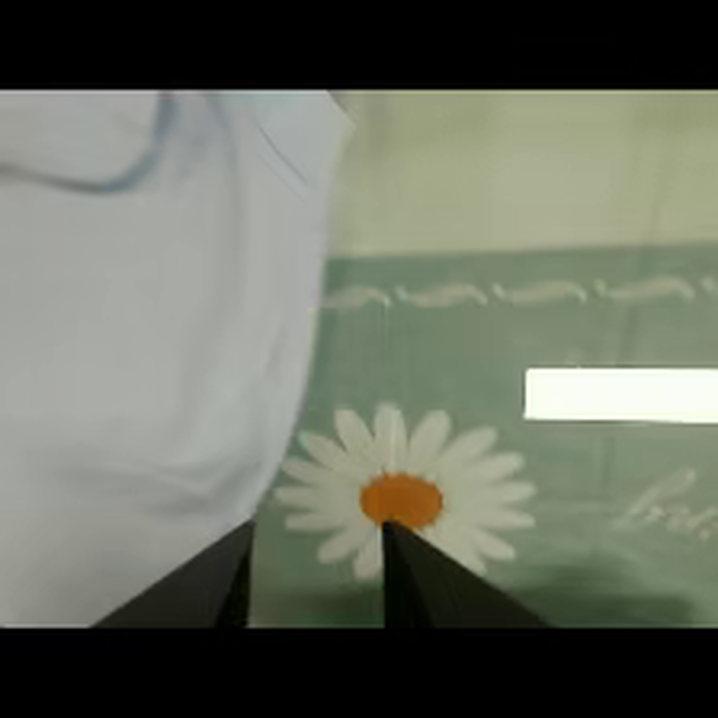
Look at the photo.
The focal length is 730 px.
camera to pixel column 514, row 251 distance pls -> ~272 mm
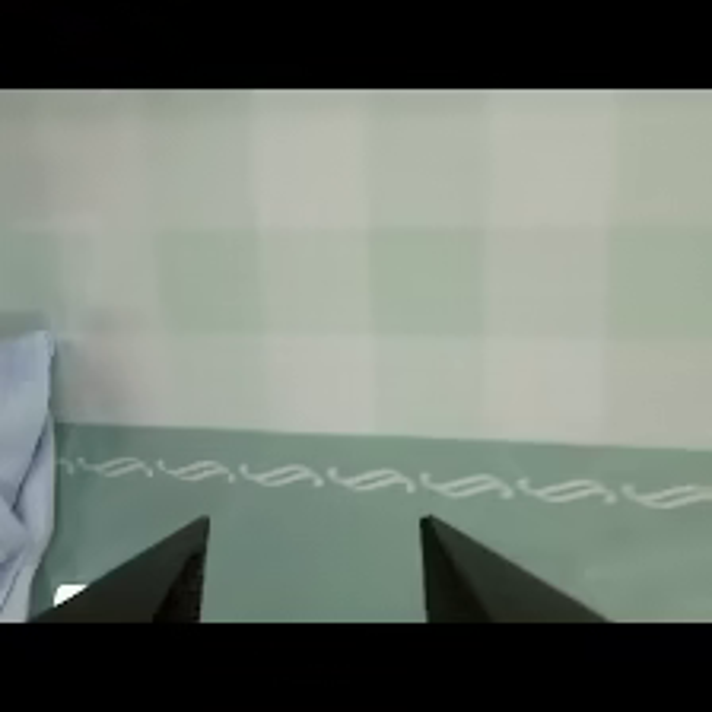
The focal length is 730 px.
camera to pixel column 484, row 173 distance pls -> ~259 mm
